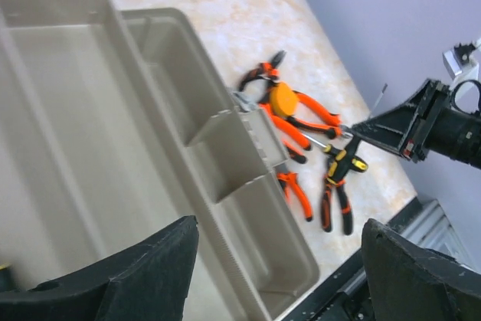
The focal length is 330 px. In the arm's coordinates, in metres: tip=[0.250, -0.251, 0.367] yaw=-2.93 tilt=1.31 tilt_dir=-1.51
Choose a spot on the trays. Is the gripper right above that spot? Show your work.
Trays: at (279, 230)
Spot straight below the gripper: (184, 269)
Error right in the picture ≈ 0.165 m
Error up in the picture ≈ 0.085 m
Picture right, in the arm's axes = (cos(yaw), sin(yaw)) = (cos(-2.93), sin(-2.93)) = (-0.978, -0.210)
Picture up, in the arm's axes = (-sin(yaw), cos(yaw)) = (0.210, -0.978)
Move = error right × picture right + error up × picture up = 0.165 × (-0.978, -0.210) + 0.085 × (0.210, -0.978) = (-0.144, -0.118) m
Target = tip + move = (0.250, -0.251) + (-0.144, -0.118) = (0.106, -0.369) m
Distance to move = √((-0.144)² + (-0.118)²) = 0.186 m
Lined up (within 0.02 m)? 0.186 ≥ 0.02, so no
